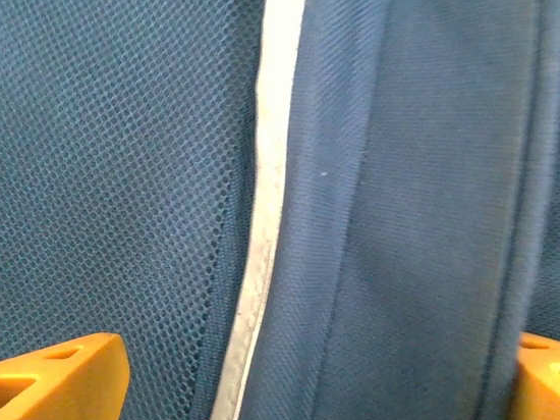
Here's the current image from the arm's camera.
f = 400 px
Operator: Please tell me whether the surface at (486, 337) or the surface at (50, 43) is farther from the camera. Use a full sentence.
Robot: Between the surface at (486, 337) and the surface at (50, 43), the object deeper in the scene is the surface at (50, 43).
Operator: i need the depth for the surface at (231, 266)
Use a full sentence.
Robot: Along the camera's viewing axis, the surface at (231, 266) is 0.11 m out.
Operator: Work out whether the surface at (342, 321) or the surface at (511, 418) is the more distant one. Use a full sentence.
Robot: Checking the surface at (342, 321) against the surface at (511, 418), the farther from the camera turns out to be the surface at (342, 321).
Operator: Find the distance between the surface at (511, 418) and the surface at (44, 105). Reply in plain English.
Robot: Straight-line distance, the surface at (511, 418) to the surface at (44, 105): 0.15 m.
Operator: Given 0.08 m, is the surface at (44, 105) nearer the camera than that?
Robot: No
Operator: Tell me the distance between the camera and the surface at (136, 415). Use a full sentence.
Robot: The distance from the camera to the surface at (136, 415) is 0.11 m.
